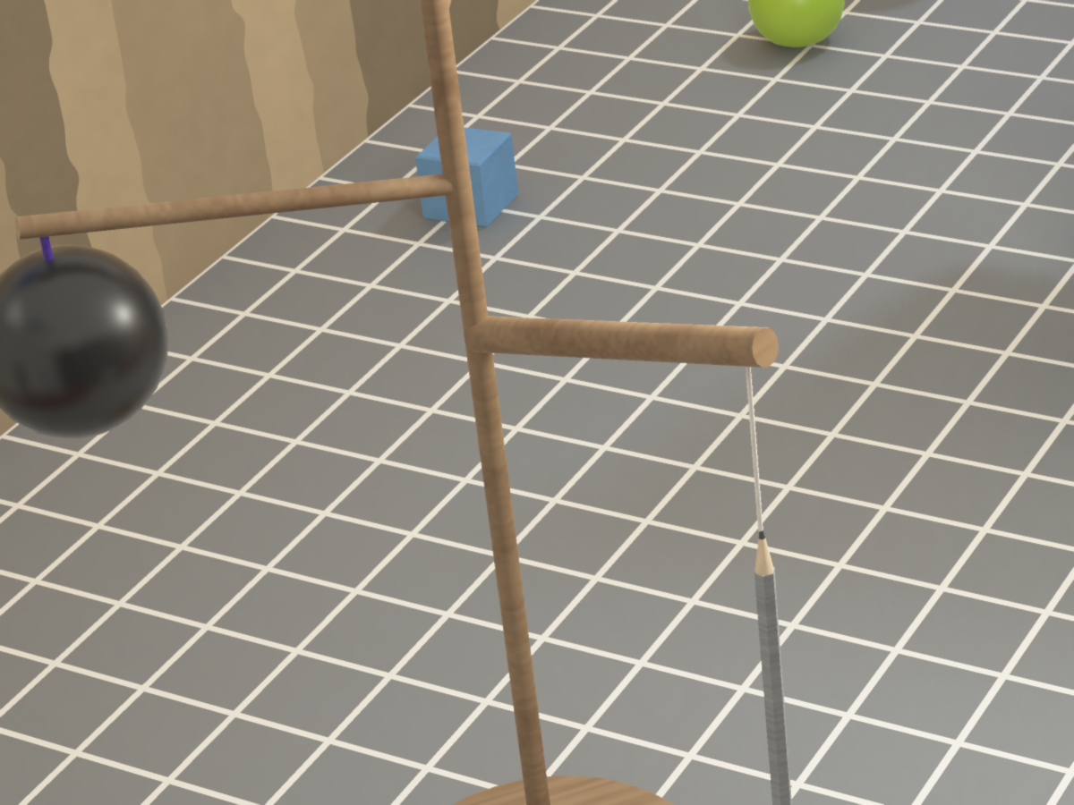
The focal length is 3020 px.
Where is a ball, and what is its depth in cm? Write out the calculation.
Location: (78, 342)
Edges: (84, 246), (84, 437)
Span in the image = 437 − 246 = 191 px
Real span ≈ 6.5 cm
Distance = focal length × real span ÷ span in the image = 3020 × 6.5 ÷ 191 = 102.8 cm
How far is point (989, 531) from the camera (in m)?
1.43
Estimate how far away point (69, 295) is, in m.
1.01
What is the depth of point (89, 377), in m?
1.01
